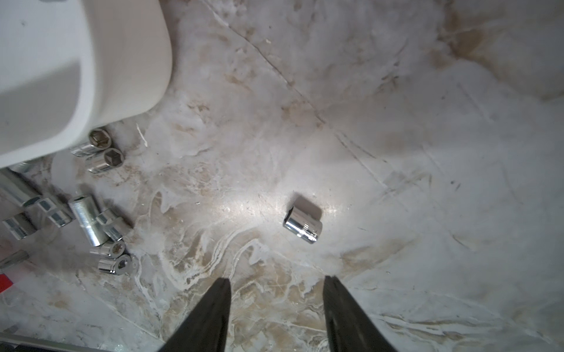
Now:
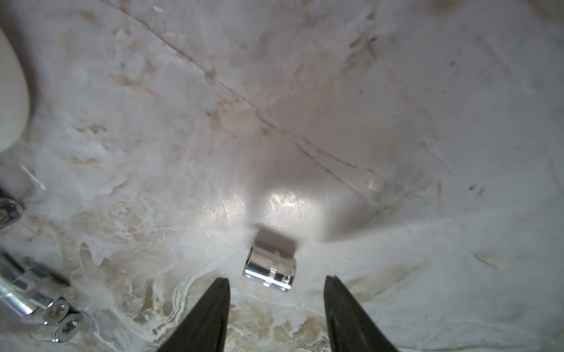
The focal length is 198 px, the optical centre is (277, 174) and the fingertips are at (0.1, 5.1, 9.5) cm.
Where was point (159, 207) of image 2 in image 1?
[228, 170]
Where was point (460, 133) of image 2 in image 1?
[446, 142]
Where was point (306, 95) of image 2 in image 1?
[349, 105]
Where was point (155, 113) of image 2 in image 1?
[246, 103]
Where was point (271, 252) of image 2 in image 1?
[305, 213]
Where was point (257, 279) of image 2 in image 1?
[293, 230]
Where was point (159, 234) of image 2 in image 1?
[221, 191]
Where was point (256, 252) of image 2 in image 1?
[295, 211]
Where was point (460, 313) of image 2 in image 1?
[440, 287]
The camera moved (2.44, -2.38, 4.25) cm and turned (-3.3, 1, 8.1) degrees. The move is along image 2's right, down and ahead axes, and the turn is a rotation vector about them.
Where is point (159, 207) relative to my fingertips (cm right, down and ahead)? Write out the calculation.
Match in image 1: (228, 170)
Lens distortion: small
Corrected for the turn = (228, 170) rotated by (3.3, -1, -8.1) degrees = (223, 166)
Disparity in x = 223 - 159 = 64 px
Pixels from centre = 223 - 277 = -54 px
Depth = (focal length * move right - pixels from centre * move ahead) / disparity = (198 * 2.44 - (-54) * 4.25) / 64 = (483.12 - (-229.5)) / 64 = 712.62 / 64 = 11.1 cm
Right of the camera ~ -6.6 cm
Down from the camera ~ 1.7 cm
From the fingertips = (right, down, depth) - fingertips = (-6.6, 1.7, 11.1) - (0.1, 5.1, 9.5) = (-6.7, -3.4, 1.6) cm
Would closing now pinch that exact spot? no
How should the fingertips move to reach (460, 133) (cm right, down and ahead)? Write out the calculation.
Match in image 1: (446, 142)
Lens distortion: small
Corrected for the turn = (446, 142) rotated by (3.3, -1, -8.1) degrees = (436, 107)
Disparity in y = 107 - 133 = -26 px
Pixels from centre = 107 - 174 = -67 px
Depth = (focal length * move down - pixels from centre * move ahead) / disparity = (198 * (-2.38) - (-67) * 4.25) / (-26) = (-471.24 - (-284.75)) / (-26) = -186.49 / (-26) = 7.2 cm
Right of the camera = (x - centre x) * depth / focal length = (460 - 277) * 7.2 / 198 = 6.7 cm
Down from the camera = (y - centre y) * depth / focal length = (133 - 174) * 7.2 / 198 = -1.5 cm
From the fingertips = (right, down, depth) - fingertips = (6.7, -1.5, 7.2) - (0.1, 5.1, 9.5) = (6.6, -6.6, -2.3) cm
Would closing now pinch that exact spot? no
